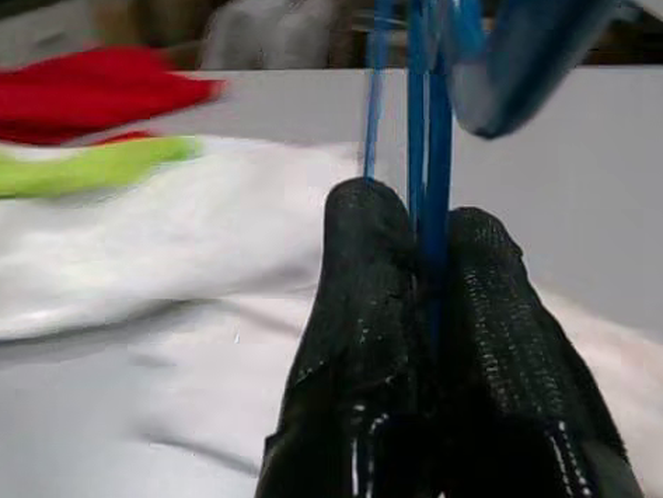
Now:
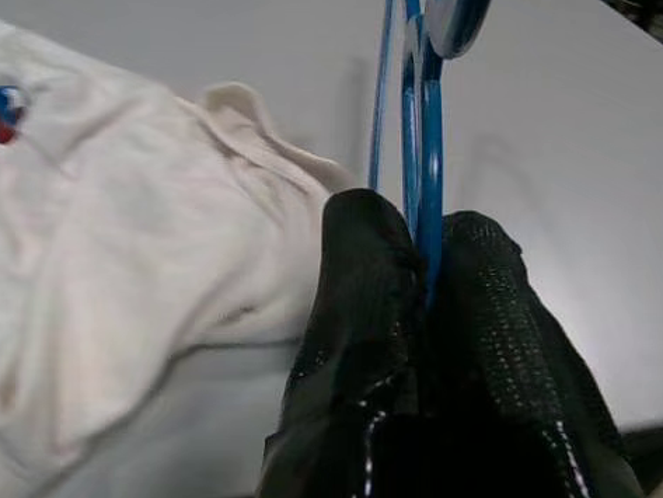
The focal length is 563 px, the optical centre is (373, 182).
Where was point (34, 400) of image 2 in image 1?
out of view
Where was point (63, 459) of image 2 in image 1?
out of view
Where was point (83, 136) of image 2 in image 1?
out of view
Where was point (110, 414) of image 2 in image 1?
out of view
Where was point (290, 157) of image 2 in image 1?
out of view
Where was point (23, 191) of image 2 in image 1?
out of view
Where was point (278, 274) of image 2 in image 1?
out of view
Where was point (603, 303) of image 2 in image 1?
out of view
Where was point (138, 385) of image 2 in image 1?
out of view
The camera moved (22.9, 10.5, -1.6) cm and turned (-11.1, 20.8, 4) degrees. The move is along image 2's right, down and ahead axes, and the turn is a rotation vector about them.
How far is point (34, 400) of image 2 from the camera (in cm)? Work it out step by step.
In image 1: out of view, so can't triangulate
Estimated depth ≈ 14.3 cm
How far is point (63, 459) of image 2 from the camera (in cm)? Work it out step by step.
In image 1: out of view, so can't triangulate
Estimated depth ≈ 14.4 cm
